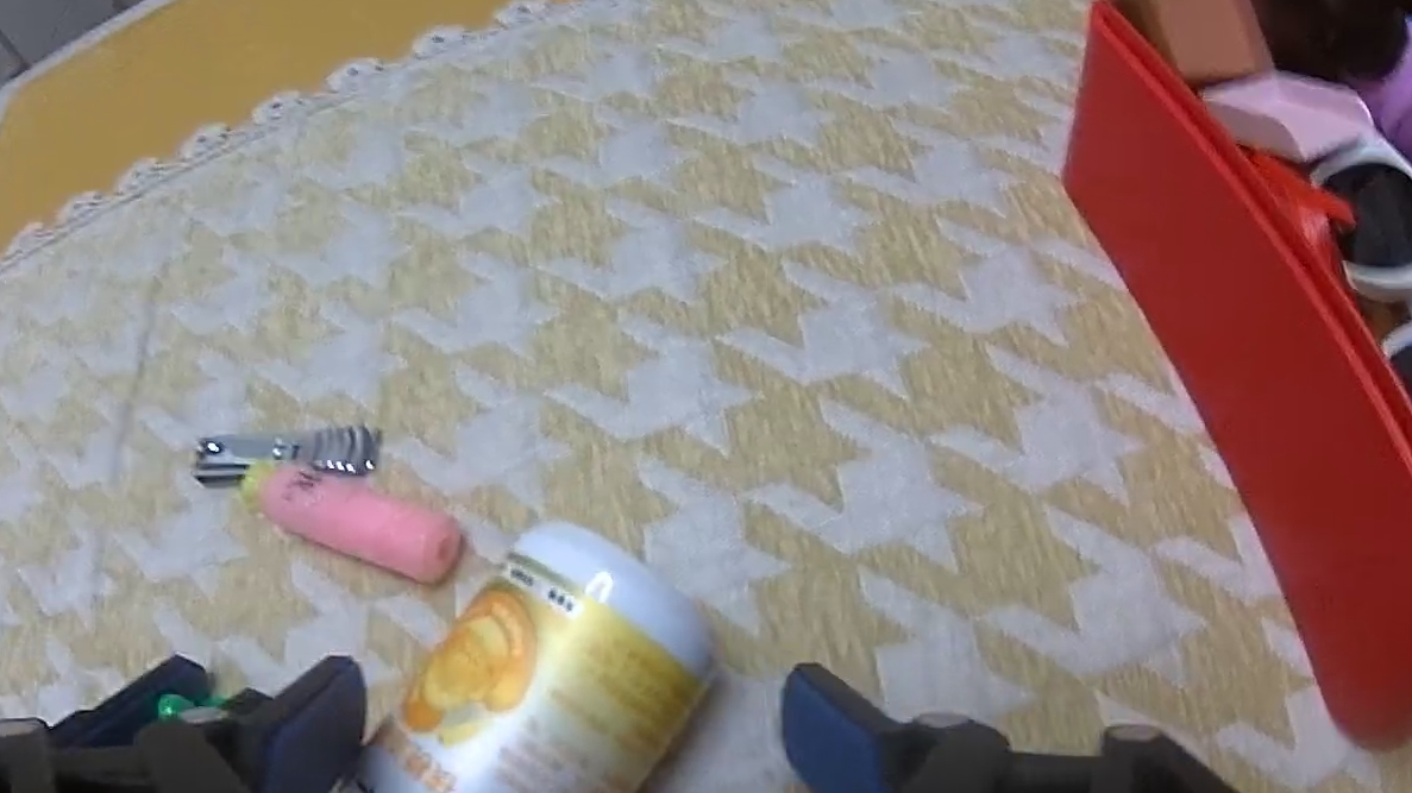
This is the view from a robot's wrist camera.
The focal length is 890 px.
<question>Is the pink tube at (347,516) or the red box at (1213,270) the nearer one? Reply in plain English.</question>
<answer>The red box is the nearer one.</answer>
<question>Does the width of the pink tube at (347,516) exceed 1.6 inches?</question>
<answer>nope</answer>
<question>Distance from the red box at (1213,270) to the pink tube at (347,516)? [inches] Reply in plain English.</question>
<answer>It's about 8.2 inches.</answer>
